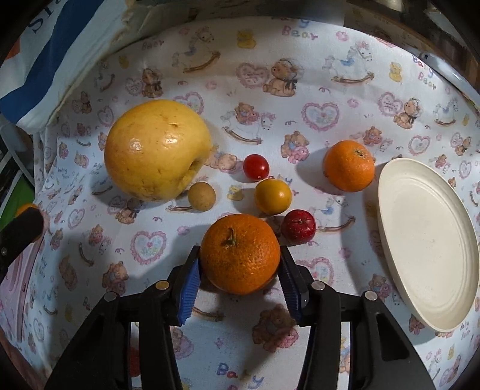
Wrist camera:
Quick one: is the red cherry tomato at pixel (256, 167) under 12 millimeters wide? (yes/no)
no
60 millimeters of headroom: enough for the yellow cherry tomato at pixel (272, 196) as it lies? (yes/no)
yes
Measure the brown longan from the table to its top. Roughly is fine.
Its top is 20 millimeters up.
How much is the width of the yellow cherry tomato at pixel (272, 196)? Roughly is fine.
I'd say 28 millimeters.
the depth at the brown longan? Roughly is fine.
I'd estimate 144 millimeters.
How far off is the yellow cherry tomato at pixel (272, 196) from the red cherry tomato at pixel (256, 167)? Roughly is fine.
About 40 millimeters.
